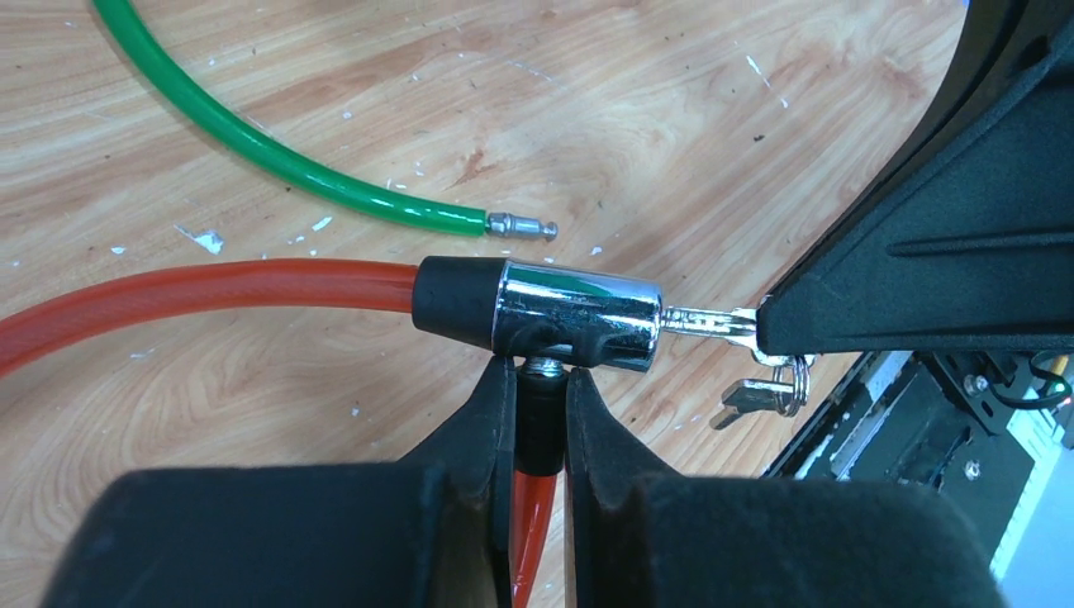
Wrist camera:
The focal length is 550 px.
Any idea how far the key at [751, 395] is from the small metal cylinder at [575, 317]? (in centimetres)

roughly 5.7 centimetres

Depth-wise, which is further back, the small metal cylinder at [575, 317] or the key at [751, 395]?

the key

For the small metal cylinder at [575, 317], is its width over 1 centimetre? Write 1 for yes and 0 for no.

1

